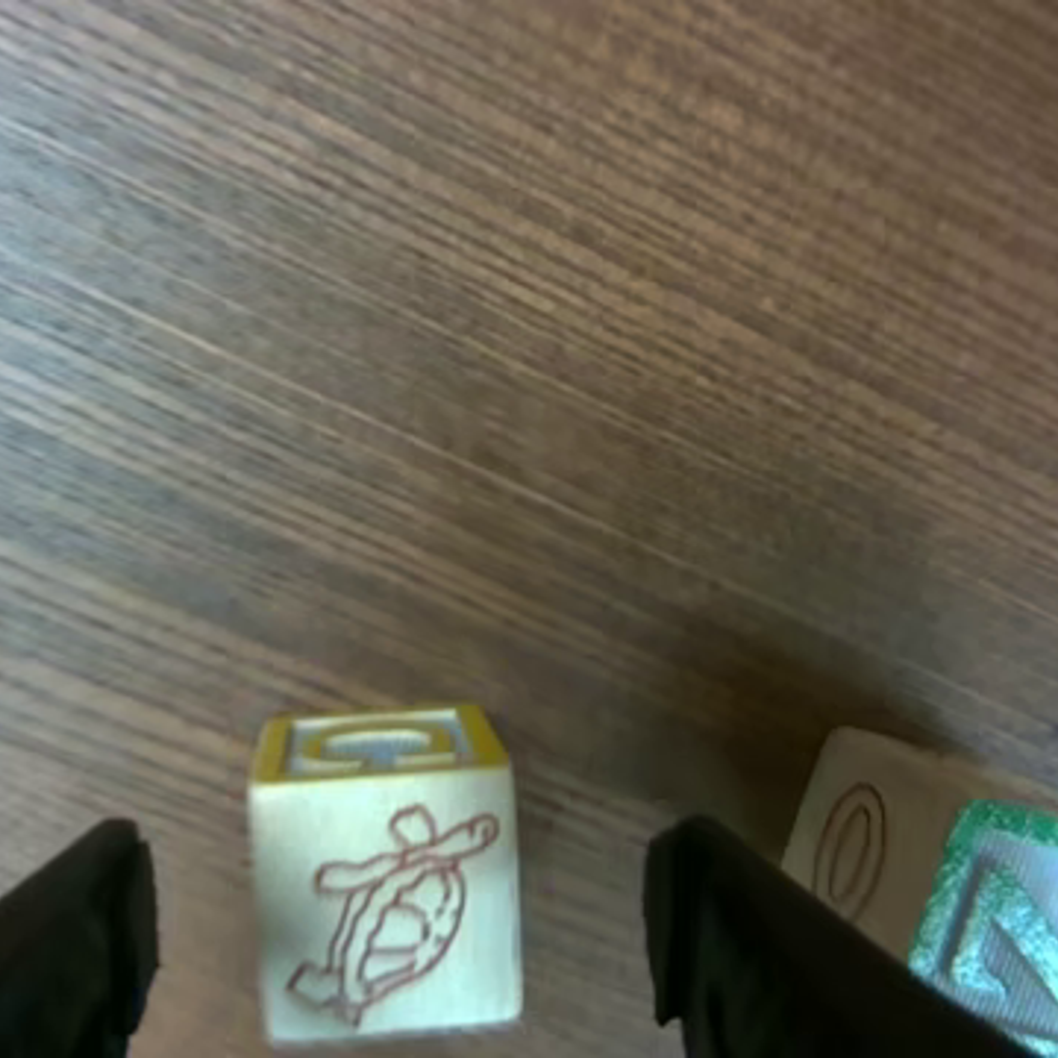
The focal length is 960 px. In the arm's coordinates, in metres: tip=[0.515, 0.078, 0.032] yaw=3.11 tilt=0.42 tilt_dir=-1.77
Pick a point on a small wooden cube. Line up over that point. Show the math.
Small wooden cube: at (386, 824)
Going straight down, the gripper lands at: (400, 824)
Offset right in the picture ≈ -0.002 m
Offset up in the picture ≈ 0.000 m
Picture right, in the arm's axes = (cos(yaw), sin(yaw)) = (cos(3.11), sin(3.11)) = (-1.000, 0.032)
Picture up, in the arm's axes = (-sin(yaw), cos(yaw)) = (-0.032, -1.000)
Move = offset right * picture right + offset up * picture up = -0.002 * (-1.000, 0.032) + 0.000 * (-0.032, -1.000) = (0.002, 0.000) m
Target = tip + move = (0.515, 0.078) + (0.002, 0.000) = (0.517, 0.078) m
Distance to move = sqrt(0.002^2 + 0.000^2) = 0.002 m
Lined up already (within 0.02 m)? 0.002 < 0.02, so yes
